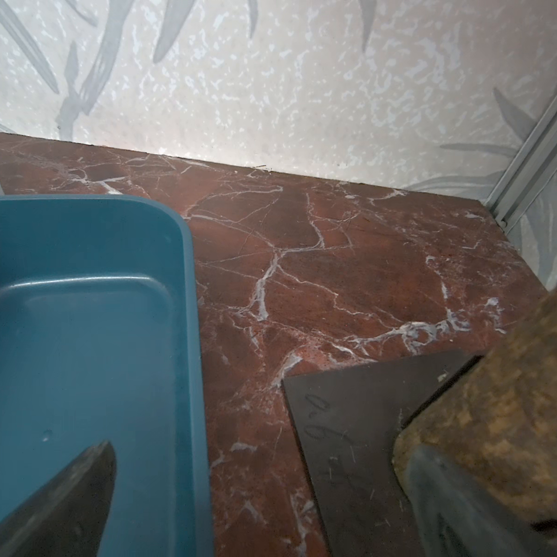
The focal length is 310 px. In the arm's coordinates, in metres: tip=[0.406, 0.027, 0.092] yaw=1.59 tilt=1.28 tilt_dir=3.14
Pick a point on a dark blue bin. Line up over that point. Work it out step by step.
Dark blue bin: at (10, 326)
Going straight down, the gripper lands at: (244, 527)
Gap right in the picture ≈ -0.159 m
Gap up in the picture ≈ 0.095 m
Picture right, in the arm's axes = (cos(yaw), sin(yaw)) = (cos(1.59), sin(1.59)) = (-0.019, 1.000)
Picture up, in the arm's axes = (-sin(yaw), cos(yaw)) = (-1.000, -0.019)
Move = gap right × picture right + gap up × picture up = -0.159 × (-0.019, 1.000) + 0.095 × (-1.000, -0.019) = (-0.092, -0.161) m
Target = tip + move = (0.406, 0.027) + (-0.092, -0.161) = (0.314, -0.134) m
Distance to move = √((-0.092)² + (-0.161)²) = 0.185 m
Lined up before the move (within 0.02 m)? 0.185 ≥ 0.02, so no
